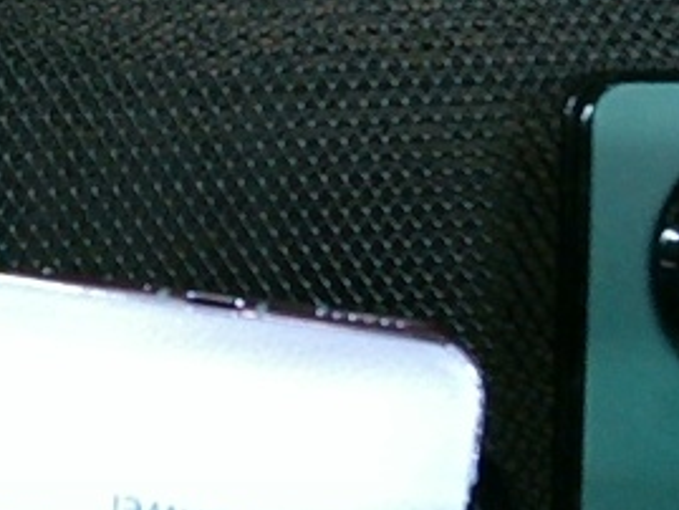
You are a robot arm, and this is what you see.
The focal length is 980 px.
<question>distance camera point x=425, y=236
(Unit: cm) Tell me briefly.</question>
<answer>From where the picture was taken, point x=425, y=236 is about 28.8 cm away.</answer>
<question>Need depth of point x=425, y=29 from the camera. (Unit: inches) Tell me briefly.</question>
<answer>From the lens, point x=425, y=29 is about 10.9 in away.</answer>
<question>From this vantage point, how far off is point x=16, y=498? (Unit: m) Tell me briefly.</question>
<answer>Point x=16, y=498 is at a depth of 0.129 m.</answer>
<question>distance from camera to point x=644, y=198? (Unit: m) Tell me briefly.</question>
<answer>Point x=644, y=198 sits 0.151 m from the camera.</answer>
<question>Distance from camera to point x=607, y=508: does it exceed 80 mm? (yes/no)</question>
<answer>Yes</answer>
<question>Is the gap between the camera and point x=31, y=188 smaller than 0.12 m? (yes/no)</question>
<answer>No</answer>
